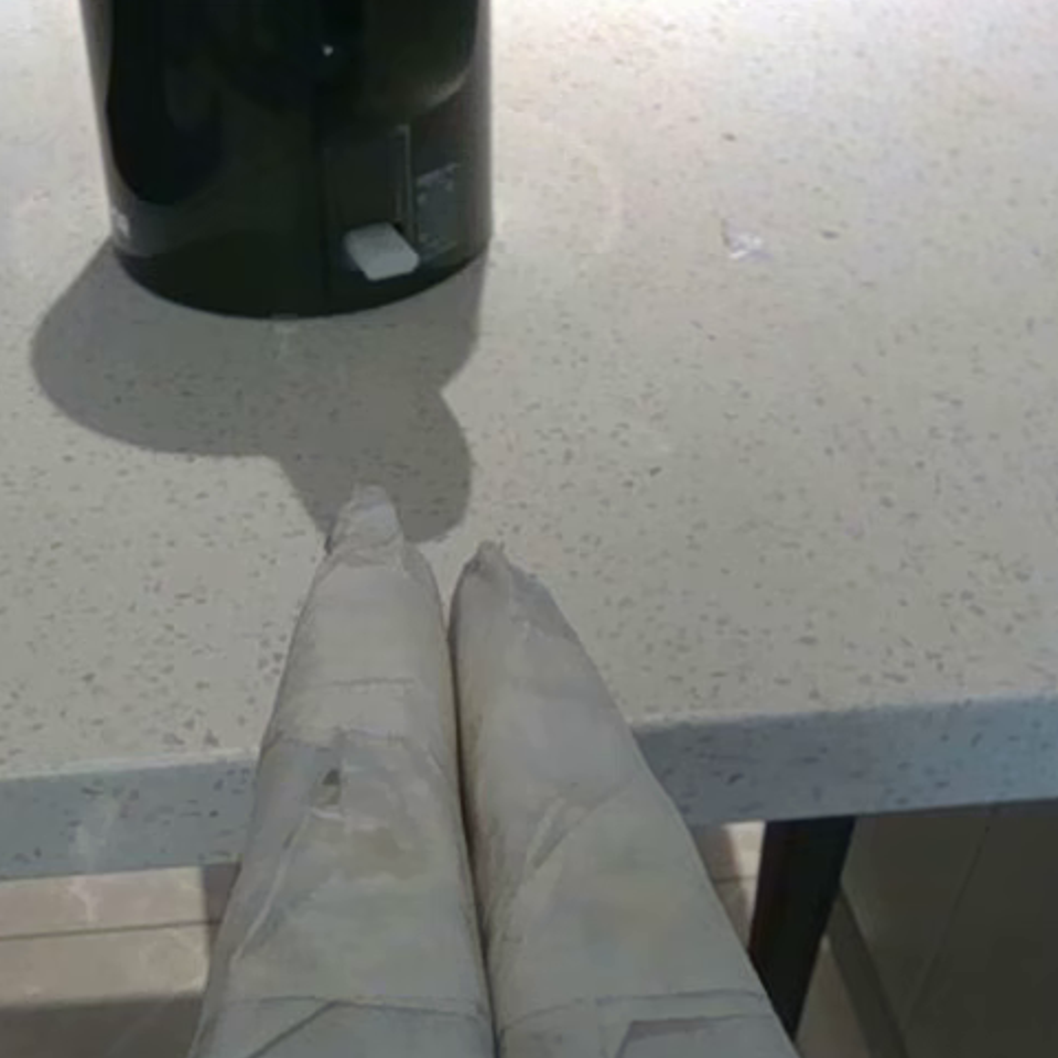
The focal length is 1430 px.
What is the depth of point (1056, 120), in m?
0.474
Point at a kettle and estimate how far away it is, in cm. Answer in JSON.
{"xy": [292, 102], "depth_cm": 38.8}
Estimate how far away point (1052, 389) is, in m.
0.367
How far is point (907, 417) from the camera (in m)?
0.364
